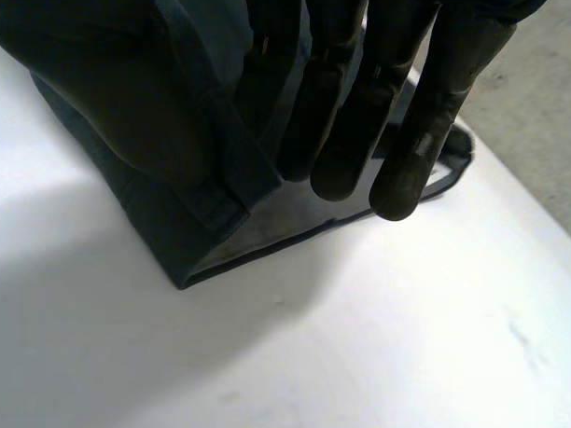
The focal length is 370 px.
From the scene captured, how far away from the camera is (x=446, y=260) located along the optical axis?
0.262 metres

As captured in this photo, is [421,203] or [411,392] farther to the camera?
[421,203]

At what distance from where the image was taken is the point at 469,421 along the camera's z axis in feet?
0.589

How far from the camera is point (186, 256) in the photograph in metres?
0.128

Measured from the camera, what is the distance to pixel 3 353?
9.5cm

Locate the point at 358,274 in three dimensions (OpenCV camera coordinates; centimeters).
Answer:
(3.9, 3.2, 19.7)

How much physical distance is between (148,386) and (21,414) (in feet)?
0.102

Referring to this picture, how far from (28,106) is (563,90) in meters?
0.627

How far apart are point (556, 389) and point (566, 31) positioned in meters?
0.484

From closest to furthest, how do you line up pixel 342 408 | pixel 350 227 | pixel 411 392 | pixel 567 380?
pixel 342 408, pixel 411 392, pixel 350 227, pixel 567 380

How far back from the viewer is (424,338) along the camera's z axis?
197 mm

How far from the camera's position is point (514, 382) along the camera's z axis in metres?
0.221

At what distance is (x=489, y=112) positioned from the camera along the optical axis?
22.50 inches

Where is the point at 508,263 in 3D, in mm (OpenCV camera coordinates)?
(198, 44, 325)

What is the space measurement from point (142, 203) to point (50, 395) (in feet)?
0.207

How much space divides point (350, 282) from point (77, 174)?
0.437 ft

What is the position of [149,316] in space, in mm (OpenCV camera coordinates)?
(-45, 34, 122)

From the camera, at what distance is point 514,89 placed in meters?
0.544

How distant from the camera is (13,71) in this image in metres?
0.147

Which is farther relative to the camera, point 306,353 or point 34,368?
point 306,353

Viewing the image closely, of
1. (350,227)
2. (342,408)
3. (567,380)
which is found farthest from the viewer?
(567,380)

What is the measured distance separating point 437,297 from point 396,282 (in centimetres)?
3.5

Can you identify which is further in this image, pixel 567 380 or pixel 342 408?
pixel 567 380
